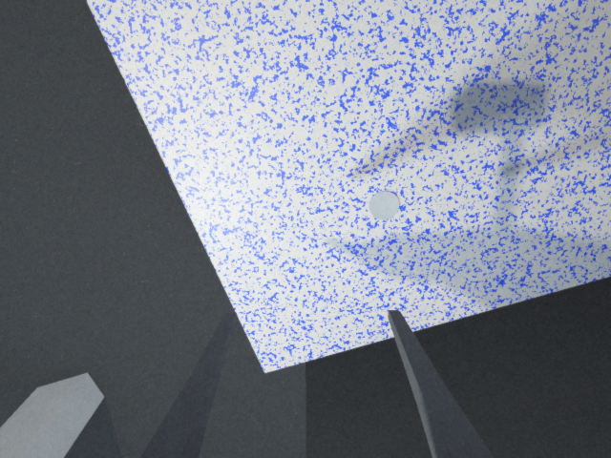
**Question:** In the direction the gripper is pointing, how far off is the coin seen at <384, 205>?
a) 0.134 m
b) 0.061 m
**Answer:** a

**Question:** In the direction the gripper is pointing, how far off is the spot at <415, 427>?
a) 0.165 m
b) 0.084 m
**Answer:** a

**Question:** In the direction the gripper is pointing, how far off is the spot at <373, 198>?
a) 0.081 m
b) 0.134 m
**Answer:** b

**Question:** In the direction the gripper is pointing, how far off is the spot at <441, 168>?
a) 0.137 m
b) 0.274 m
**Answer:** a

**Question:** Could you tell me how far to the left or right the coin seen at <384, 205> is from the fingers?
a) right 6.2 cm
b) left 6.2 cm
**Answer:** a

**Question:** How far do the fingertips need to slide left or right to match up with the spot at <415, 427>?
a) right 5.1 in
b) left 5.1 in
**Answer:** a

